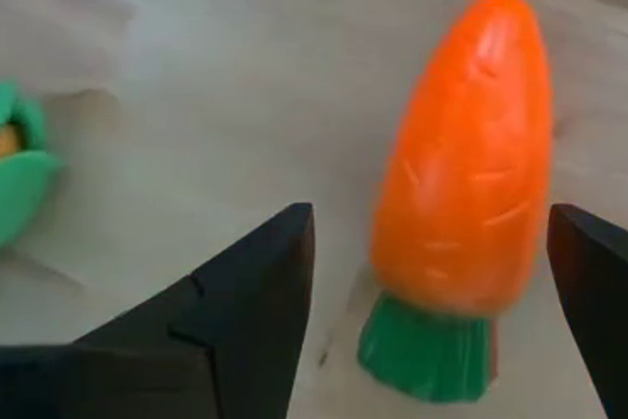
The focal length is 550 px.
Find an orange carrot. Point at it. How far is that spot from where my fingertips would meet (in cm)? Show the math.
Where the fingertips would meet: at (447, 226), depth ≈ 10.9 cm
Orange carrot: at (468, 176), depth ≈ 10.2 cm
Forward = object depth - fingertip depth = 10.2 - 10.9 = -0.7 cm
Right of the fingertips ≈ 0.3 cm
Down from the fingertips ≈ -1.0 cm
Straight-line distance = √(forward² + right² + down²) = √((-0.7)² + 0.3² + (-1.0)²) = 1.3 cm
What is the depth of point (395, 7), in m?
0.151
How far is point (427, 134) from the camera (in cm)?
10.5
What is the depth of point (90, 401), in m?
0.037
